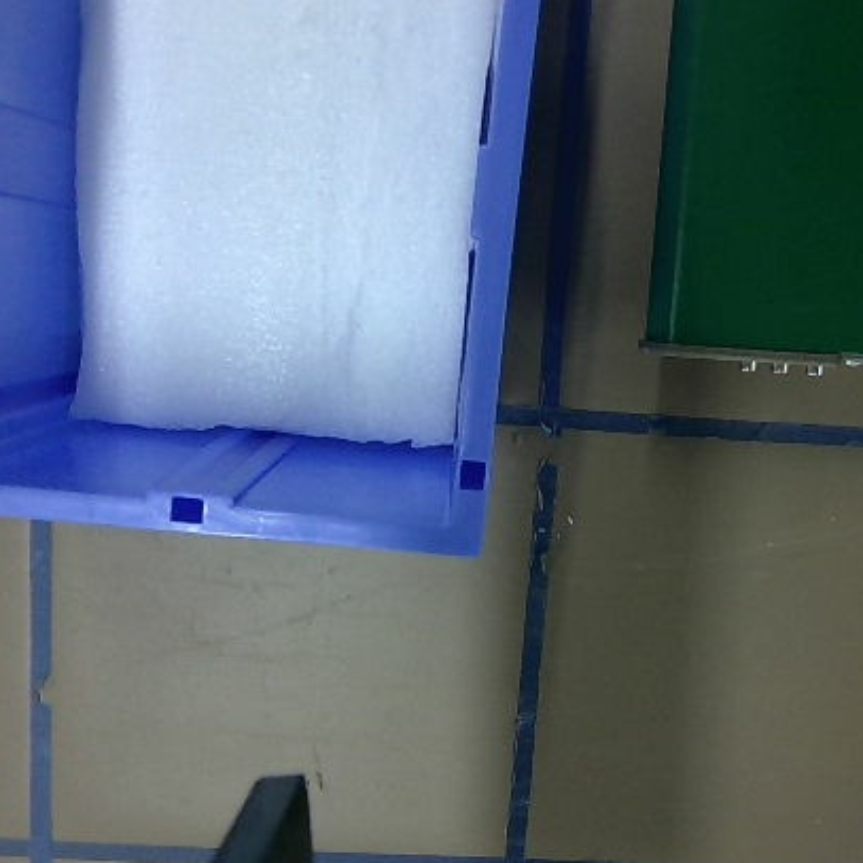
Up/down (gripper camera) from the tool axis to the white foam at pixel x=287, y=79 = up
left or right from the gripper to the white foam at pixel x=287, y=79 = left
